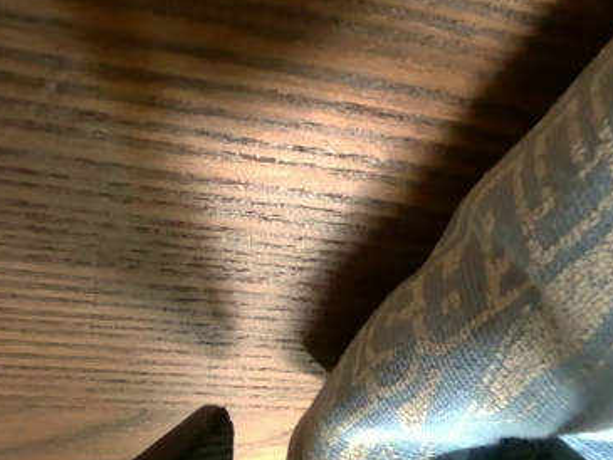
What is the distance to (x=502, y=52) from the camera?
0.067m

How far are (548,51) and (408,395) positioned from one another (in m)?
0.051

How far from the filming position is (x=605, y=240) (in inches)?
2.45

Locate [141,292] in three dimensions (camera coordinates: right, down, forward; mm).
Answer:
(-27, 10, 93)

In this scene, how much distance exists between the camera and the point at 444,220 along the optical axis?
0.278 feet

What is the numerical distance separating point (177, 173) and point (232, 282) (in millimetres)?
22

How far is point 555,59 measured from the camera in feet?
0.222

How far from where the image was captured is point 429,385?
0.077 metres

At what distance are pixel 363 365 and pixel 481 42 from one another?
0.049m

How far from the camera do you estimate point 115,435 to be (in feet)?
0.396

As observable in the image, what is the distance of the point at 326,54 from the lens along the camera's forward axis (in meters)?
0.067

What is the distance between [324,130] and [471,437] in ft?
0.172

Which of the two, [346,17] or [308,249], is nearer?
[346,17]

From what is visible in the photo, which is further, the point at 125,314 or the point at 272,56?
the point at 125,314

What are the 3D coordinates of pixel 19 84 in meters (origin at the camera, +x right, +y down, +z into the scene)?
(-0.034, -0.017, 0.069)

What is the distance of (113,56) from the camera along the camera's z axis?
0.067 metres

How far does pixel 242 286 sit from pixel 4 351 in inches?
1.77

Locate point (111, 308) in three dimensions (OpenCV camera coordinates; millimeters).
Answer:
(-32, 13, 95)

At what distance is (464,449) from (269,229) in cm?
4.8

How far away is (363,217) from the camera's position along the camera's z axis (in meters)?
0.084

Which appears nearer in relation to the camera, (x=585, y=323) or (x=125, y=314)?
(x=585, y=323)
